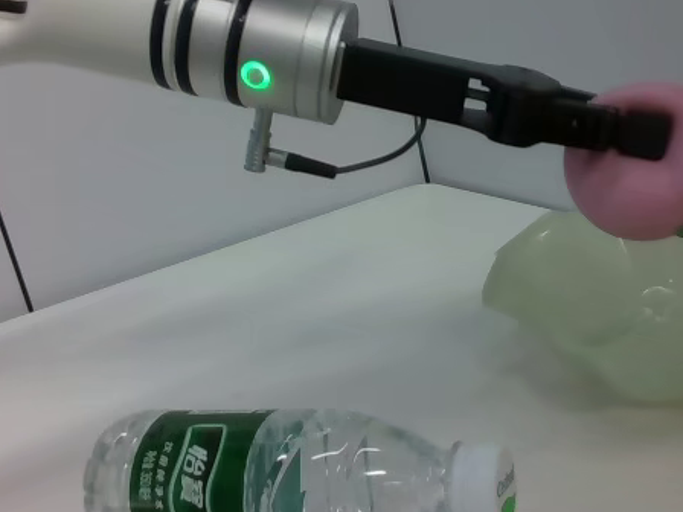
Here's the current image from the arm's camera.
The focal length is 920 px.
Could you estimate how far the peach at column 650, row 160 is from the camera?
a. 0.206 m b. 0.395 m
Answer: b.
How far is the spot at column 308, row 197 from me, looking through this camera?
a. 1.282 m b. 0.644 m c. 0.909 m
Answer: c.
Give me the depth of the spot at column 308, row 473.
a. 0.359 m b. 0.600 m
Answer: a.
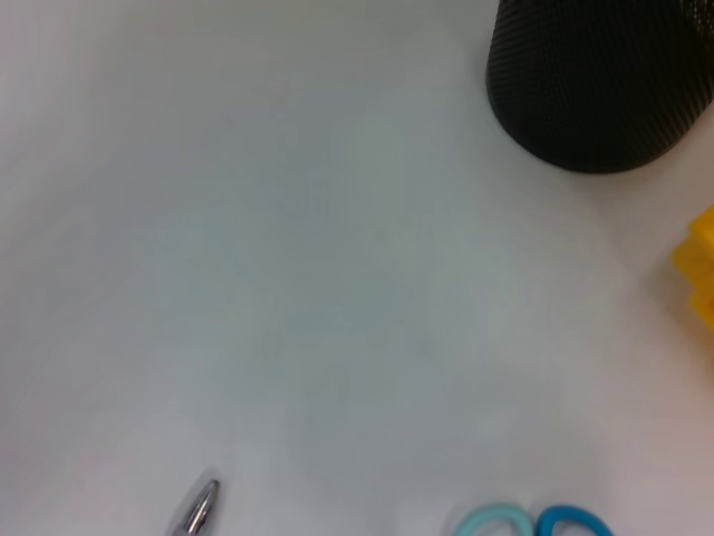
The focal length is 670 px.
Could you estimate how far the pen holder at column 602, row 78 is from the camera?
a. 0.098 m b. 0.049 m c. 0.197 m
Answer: c.
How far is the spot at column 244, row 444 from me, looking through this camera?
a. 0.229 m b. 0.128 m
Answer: a.
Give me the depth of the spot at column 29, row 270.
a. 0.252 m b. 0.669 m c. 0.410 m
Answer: a.
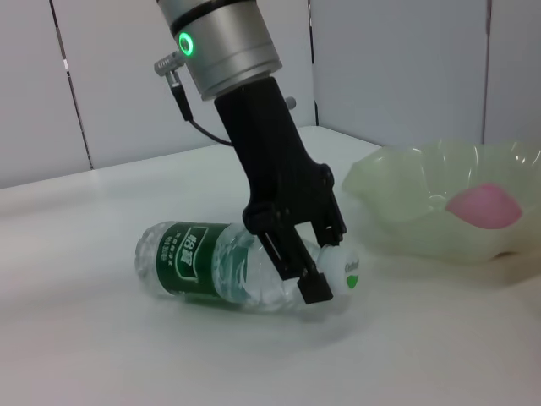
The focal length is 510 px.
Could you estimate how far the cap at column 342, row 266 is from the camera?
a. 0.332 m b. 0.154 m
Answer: a.
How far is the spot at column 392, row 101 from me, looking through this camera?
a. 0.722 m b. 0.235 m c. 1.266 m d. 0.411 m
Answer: a.
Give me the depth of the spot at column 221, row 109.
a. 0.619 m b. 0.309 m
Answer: b.
